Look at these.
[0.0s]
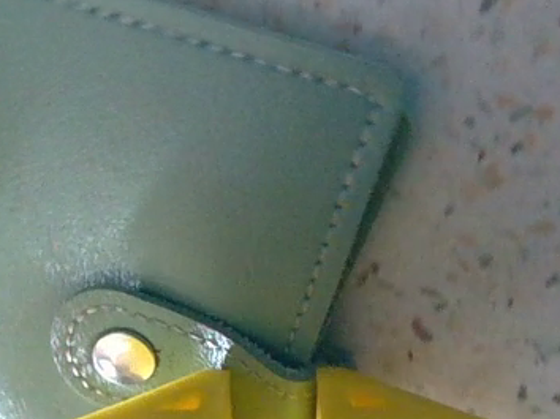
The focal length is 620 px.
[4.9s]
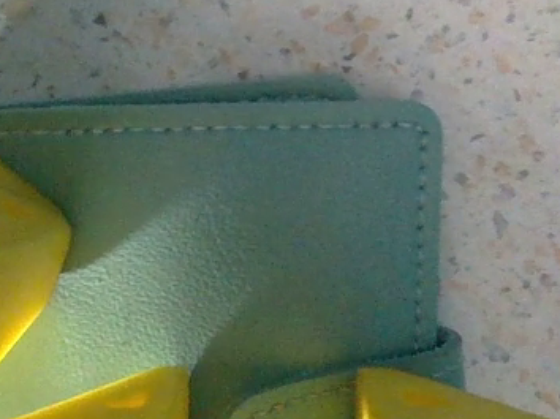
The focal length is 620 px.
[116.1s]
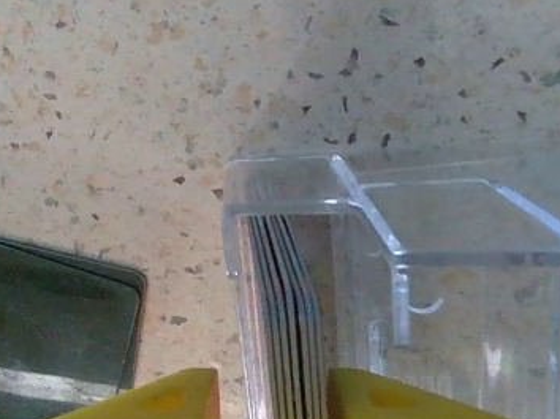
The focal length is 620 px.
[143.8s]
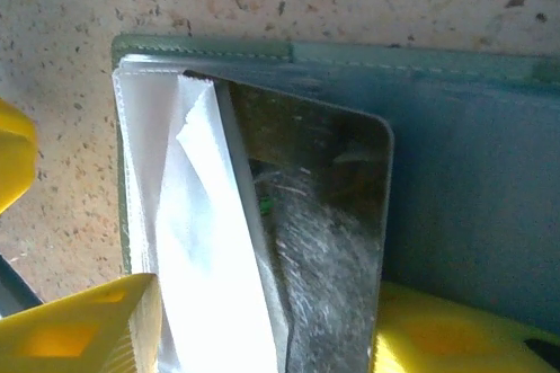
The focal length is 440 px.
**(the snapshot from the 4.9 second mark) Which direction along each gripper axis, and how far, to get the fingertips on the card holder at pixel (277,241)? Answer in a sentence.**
It's 1 mm right, 22 mm up and 9 mm forward.

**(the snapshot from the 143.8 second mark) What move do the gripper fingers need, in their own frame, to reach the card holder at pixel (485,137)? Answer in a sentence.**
Move 41 mm right, 38 mm up and 1 mm back.

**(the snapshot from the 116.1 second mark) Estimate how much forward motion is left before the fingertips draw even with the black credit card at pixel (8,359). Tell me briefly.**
Close to 42 mm.

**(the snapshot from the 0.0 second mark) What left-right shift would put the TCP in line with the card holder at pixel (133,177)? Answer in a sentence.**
That's 20 mm left.

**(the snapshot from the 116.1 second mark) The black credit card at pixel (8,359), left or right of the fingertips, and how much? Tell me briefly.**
About 62 mm left.

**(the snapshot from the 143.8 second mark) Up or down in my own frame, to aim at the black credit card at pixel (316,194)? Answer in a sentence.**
I'd say up.

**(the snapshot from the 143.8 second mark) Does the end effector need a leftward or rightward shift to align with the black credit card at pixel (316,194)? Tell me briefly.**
Right, I think.

